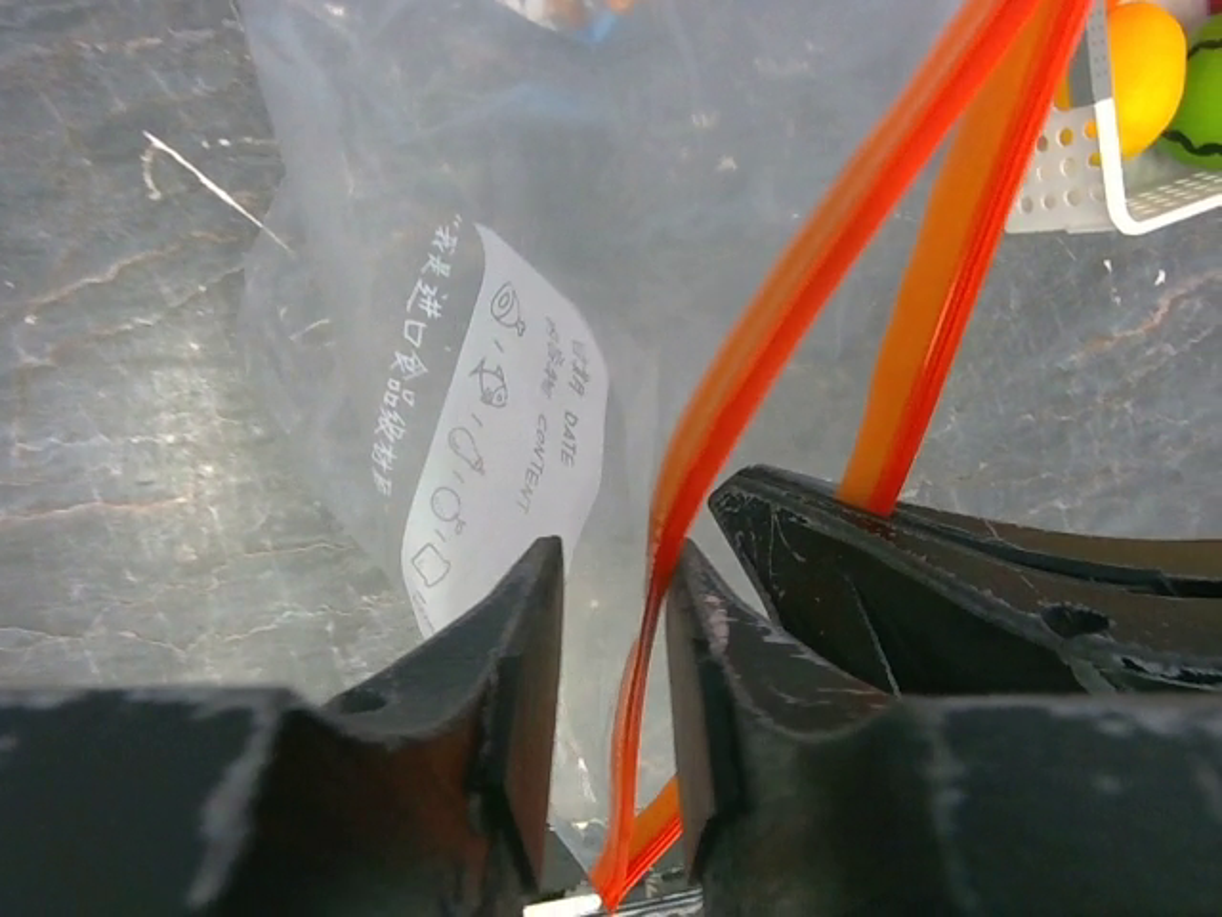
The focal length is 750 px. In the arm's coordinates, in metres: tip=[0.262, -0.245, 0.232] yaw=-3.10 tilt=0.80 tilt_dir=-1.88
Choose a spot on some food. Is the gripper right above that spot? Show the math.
Food: at (1148, 37)
Spot straight below the gripper: (463, 437)
Gap right in the image ~ 0.331 m
Gap up in the image ~ 0.192 m
Image right, in the arm's axes = (cos(yaw), sin(yaw)) = (cos(-3.10), sin(-3.10)) = (-0.999, -0.042)
Image up, in the arm's axes = (-sin(yaw), cos(yaw)) = (0.042, -0.999)
Move = gap right * image right + gap up * image up = 0.331 * (-0.999, -0.042) + 0.192 * (0.042, -0.999) = (-0.323, -0.206) m
Target = tip + move = (0.262, -0.245) + (-0.323, -0.206) = (-0.061, -0.451) m
Distance to move = sqrt((-0.323)**2 + (-0.206)**2) = 0.383 m
Lined up (within 0.02 m)? 0.383 >= 0.02, so no
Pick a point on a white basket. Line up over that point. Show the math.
White basket: at (1079, 190)
Spot straight below the gripper: (463, 437)
Gap right in the image ~ 0.293 m
Gap up in the image ~ 0.118 m
Image right, in the arm's axes = (cos(yaw), sin(yaw)) = (cos(-3.10), sin(-3.10)) = (-0.999, -0.042)
Image up, in the arm's axes = (-sin(yaw), cos(yaw)) = (0.042, -0.999)
Move = gap right * image right + gap up * image up = 0.293 * (-0.999, -0.042) + 0.118 * (0.042, -0.999) = (-0.288, -0.130) m
Target = tip + move = (0.262, -0.245) + (-0.288, -0.130) = (-0.026, -0.375) m
Distance to move = sqrt((-0.288)**2 + (-0.130)**2) = 0.316 m
Lined up before moving (within 0.02 m)? 0.316 >= 0.02, so no
